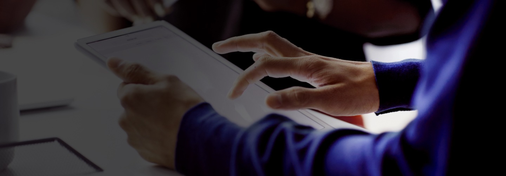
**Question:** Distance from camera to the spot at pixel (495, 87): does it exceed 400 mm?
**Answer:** no

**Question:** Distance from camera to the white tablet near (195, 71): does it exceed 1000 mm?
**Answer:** no

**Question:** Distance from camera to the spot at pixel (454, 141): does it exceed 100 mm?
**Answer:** yes

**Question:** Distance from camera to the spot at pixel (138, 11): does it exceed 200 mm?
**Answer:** yes

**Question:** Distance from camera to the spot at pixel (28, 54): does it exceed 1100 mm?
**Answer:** no

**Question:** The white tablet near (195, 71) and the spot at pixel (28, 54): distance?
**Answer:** Estimated: 152 mm.

